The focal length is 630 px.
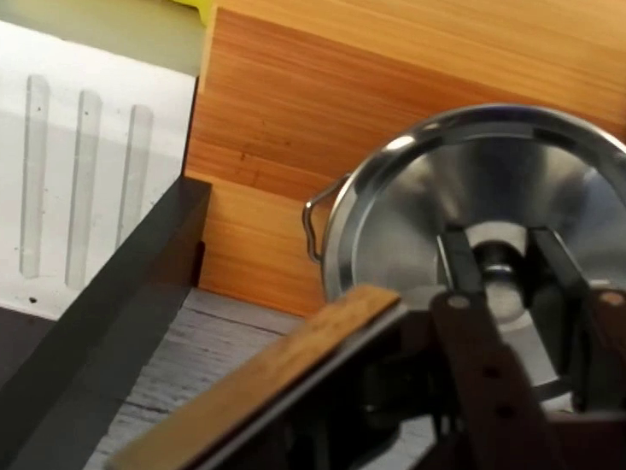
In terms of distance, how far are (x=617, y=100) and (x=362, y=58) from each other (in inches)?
3.41

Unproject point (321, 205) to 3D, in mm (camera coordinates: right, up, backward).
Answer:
(4, 11, -234)

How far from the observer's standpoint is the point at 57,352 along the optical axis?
162 mm

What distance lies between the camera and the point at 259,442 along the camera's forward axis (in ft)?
0.309

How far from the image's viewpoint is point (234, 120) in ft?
0.740

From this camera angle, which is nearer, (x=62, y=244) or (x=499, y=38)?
(x=499, y=38)

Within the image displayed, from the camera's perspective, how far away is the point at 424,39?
0.200 m

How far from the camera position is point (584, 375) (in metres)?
0.120

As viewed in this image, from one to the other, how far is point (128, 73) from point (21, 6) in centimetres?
5.9

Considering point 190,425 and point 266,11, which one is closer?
point 190,425

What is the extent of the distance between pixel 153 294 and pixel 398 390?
0.109 m

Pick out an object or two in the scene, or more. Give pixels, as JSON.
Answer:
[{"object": "wire handle", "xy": [307, 220]}]

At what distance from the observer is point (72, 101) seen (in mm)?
233

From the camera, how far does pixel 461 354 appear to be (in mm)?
101

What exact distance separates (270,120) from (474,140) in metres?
0.085

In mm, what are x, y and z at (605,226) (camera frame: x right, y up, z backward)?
(81, 2, -165)

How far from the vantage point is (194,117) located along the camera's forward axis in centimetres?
22.8

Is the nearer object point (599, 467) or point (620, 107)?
point (599, 467)
